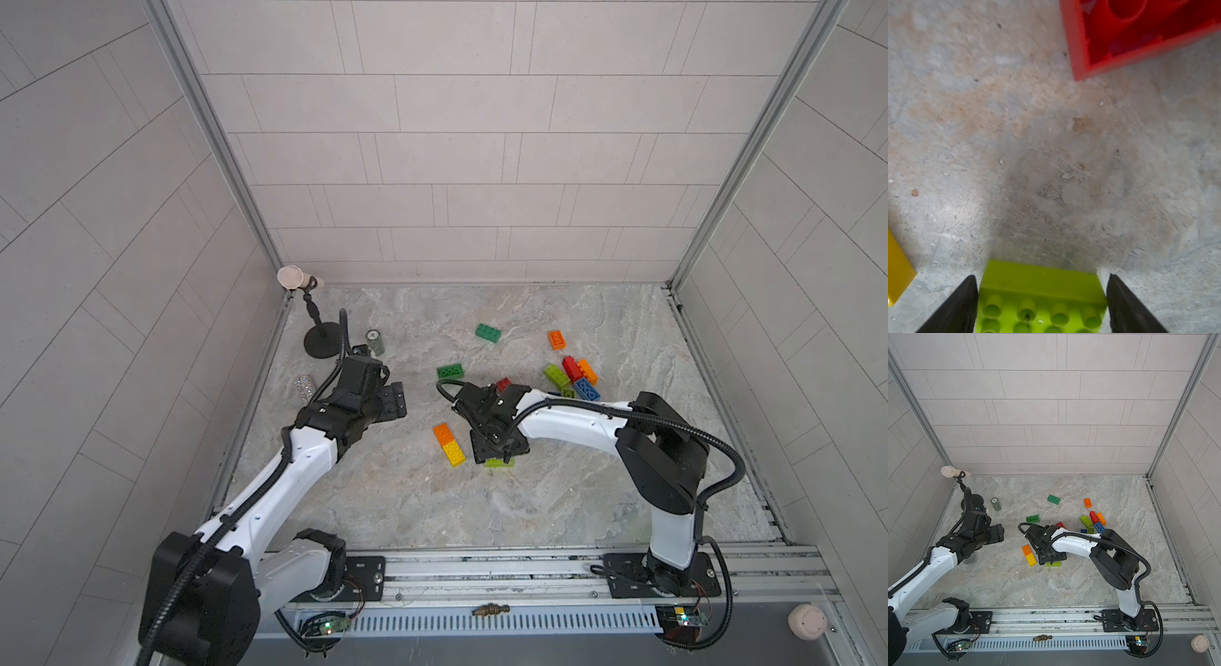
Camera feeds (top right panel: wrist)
(1) Could you estimate how far the lime-green studded plastic brick at 1041,298 is from the camera in cm?
Solution: 8.5
(2) camera to the point at 941,41 distance pls
I need it in cm.
Solution: 7.7
(3) Estimate the distance from the camera to the point at 1069,47. I need it in cm.
Solution: 8.0
(4) closer one? the point at 1171,253 / the point at 1021,315
Solution: point at 1021,315
